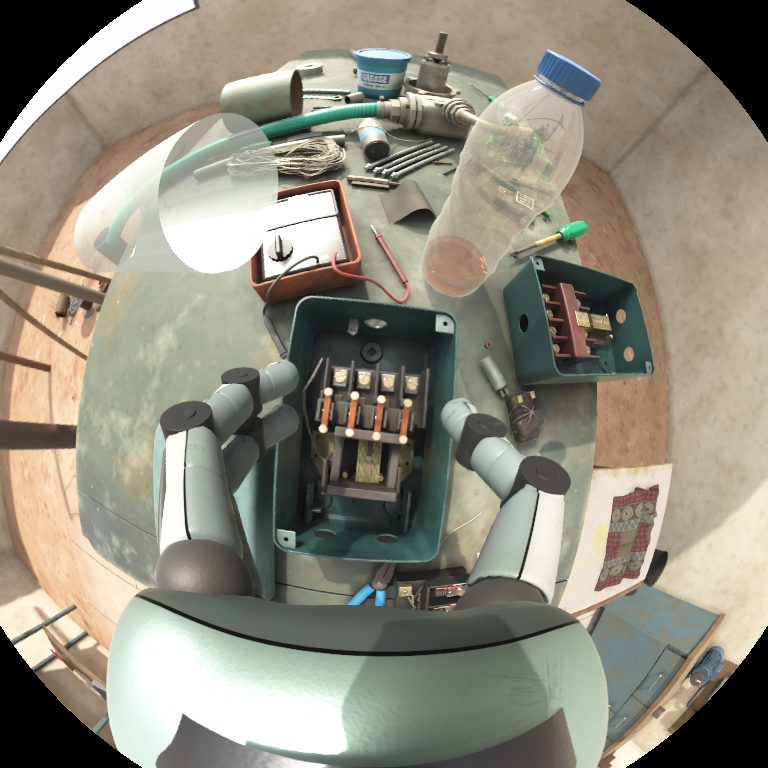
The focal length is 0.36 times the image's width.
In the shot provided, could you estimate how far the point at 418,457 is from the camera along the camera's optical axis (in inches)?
9.61

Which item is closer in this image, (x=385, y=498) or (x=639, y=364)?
(x=385, y=498)

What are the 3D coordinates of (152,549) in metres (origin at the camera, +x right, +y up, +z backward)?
(-0.279, -0.200, -0.201)

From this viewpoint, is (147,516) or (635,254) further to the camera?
(635,254)

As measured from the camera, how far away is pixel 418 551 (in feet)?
0.591

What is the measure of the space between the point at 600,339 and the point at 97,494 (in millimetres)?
678

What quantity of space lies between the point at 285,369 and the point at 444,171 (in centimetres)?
37.7

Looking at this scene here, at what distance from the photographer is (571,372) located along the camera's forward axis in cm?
27.3

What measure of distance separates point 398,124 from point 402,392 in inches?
18.21

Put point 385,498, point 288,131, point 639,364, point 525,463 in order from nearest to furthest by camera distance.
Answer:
point 525,463 → point 385,498 → point 639,364 → point 288,131

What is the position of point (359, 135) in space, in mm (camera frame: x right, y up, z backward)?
(-35, 360, -279)

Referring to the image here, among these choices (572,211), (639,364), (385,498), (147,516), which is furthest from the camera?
(572,211)

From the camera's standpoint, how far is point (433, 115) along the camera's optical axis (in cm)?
27.0

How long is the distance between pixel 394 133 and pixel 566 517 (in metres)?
0.604

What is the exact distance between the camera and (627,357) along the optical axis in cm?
117.5

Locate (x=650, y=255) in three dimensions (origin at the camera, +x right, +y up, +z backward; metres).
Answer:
(2.202, 1.062, -1.300)

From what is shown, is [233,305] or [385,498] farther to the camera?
[233,305]

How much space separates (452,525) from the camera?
24.0 cm

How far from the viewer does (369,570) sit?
22.7 centimetres

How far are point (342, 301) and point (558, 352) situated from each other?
0.209 metres

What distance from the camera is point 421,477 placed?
23.7cm

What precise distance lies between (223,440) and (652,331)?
231.1cm

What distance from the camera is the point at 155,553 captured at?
20.1 centimetres
